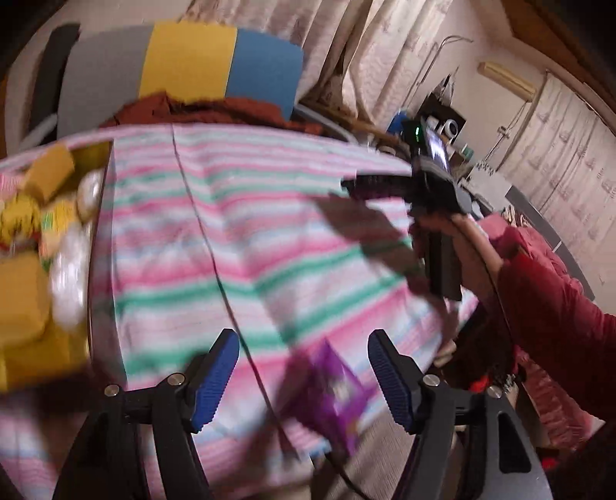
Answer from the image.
Q1. I want to know how far the spot at column 272, row 465 is from the camera. (Unit: cm)
A1. Approximately 10.5 centimetres.

Q2. Which is closer to the camera if you compare the spot at column 157, row 367 and the spot at column 355, row 94?
A2. The spot at column 157, row 367, I think.

Q3. What's the range from the camera to the spot at column 282, row 463? (Unit: cm)
A3. It's about 10.8 centimetres away.

Q4. hey which is further back, the spot at column 261, row 452 or the spot at column 343, row 342
A4. The farther one is the spot at column 343, row 342.

Q5. What's the camera depth reading for the spot at column 189, row 217? (Unit: cm)
A5. It's roughly 20.8 centimetres from the lens.

